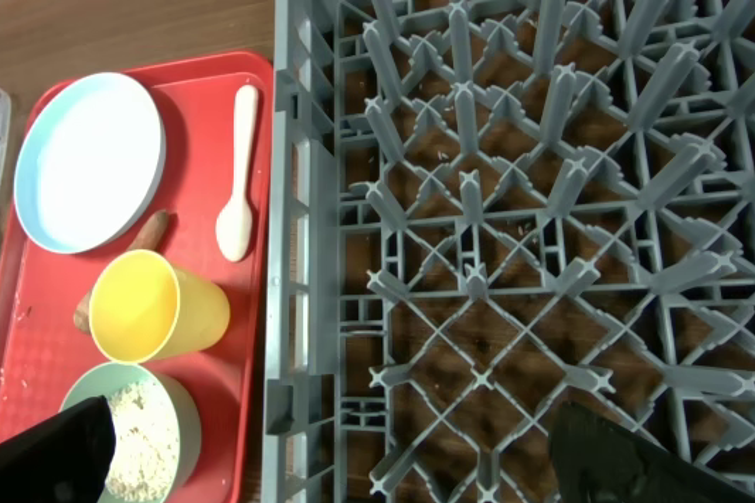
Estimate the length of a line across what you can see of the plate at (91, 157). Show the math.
Real size ≈ 18.3 cm
Opposite edges: (48, 250), (132, 80)
Apparent size = √((132 - 48)² + (250 - 80)²) = 190 px
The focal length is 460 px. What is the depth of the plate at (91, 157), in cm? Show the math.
Depth = focal length × real size / apparent size = 460 × 18.3 / 190 = 44.3 cm
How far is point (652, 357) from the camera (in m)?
0.27
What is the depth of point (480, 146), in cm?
33.2
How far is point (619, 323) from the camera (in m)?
0.27
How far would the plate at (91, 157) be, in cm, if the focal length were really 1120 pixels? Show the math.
Depth = focal length × real size / apparent size = 1120 × 18.3 / 190 = 107.9 cm
